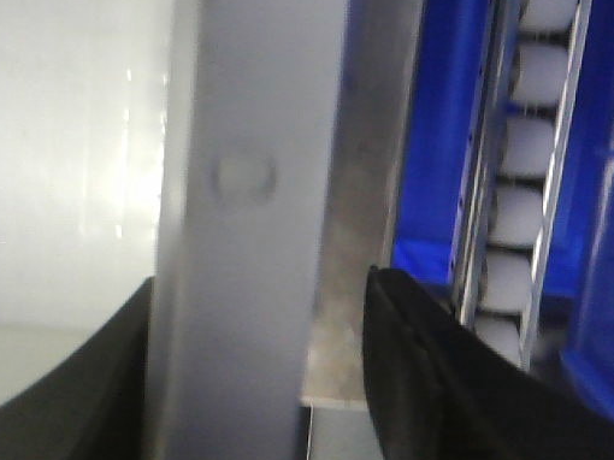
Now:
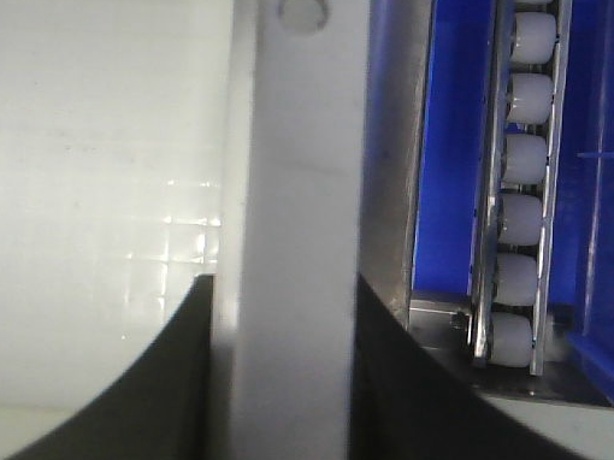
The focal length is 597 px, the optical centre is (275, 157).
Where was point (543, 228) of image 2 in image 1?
[540, 225]
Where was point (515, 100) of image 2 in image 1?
[521, 76]
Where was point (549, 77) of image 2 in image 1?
[564, 49]
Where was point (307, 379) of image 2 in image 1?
moved
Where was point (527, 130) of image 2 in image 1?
[532, 115]
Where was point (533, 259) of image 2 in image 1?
[526, 259]
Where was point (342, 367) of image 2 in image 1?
moved
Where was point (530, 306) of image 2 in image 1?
[517, 310]
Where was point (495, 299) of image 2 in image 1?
[480, 303]
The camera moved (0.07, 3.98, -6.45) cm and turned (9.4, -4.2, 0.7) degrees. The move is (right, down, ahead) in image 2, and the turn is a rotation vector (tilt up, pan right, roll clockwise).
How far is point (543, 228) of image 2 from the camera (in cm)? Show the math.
Match in image 1: (540, 225)
Lens distortion: small
With the camera's turn undone = (540, 225) rotated by (-9.4, 4.2, -0.7) degrees = (606, 328)
Shift in y = 328 - 228 = 100 px
Pixels from centre = 328 - 157 = 171 px
Depth = (focal length × move down - pixels from centre × move ahead) / shift = (597 × 3.98 - 171 × (-6.45)) / 100 = (2376.06 - (-1102.95)) / 100 = 3479.01 / 100 = 34.8 cm
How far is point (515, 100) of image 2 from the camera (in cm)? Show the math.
Match in image 1: (521, 76)
Lens distortion: small
With the camera's turn undone = (521, 76) rotated by (-9.4, 4.2, -0.7) degrees = (571, 170)
Shift in y = 170 - 100 = 70 px
Pixels from centre = 170 - 157 = 13 px
Depth = (focal length × move down - pixels from centre × move ahead) / shift = (597 × 3.98 - 13 × (-6.45)) / 70 = (2376.06 - (-83.85)) / 70 = 2459.91 / 70 = 35.1 cm
